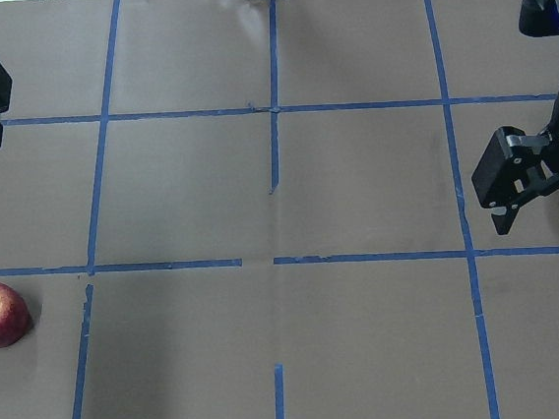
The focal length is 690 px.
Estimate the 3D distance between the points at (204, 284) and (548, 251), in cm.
43.7
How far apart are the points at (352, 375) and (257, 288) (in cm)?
16.1
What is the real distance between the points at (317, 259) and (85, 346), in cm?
31.1
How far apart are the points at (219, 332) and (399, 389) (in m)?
0.225
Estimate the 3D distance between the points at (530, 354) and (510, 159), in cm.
42.8
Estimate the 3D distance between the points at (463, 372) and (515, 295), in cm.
12.2
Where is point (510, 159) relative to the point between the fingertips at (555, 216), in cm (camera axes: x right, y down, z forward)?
-6.9, -3.1, -9.0
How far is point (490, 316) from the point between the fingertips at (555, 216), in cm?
30.6
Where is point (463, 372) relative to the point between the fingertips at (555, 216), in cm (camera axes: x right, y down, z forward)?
0.2, 16.3, 26.2
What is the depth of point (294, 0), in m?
1.060
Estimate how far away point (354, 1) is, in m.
1.053
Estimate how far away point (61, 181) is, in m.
0.952
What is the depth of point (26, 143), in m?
0.987
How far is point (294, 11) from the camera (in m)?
1.051
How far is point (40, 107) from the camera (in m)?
1.006
